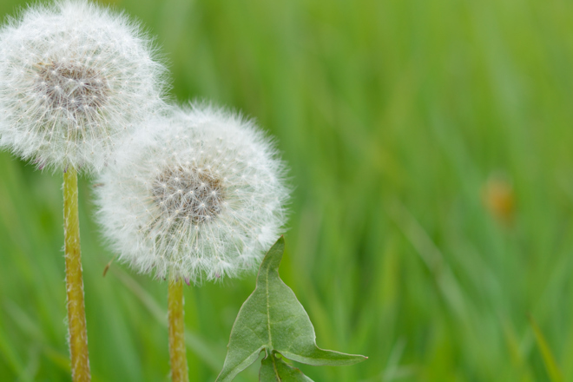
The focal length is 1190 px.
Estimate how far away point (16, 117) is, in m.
0.243
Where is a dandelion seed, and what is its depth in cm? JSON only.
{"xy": [65, 82], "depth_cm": 24.0}
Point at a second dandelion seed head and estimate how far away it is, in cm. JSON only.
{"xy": [193, 196], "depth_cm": 24.4}
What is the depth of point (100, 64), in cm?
24.4
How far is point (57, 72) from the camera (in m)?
0.242
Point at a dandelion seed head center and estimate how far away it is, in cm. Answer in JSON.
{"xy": [71, 86], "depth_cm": 24.1}
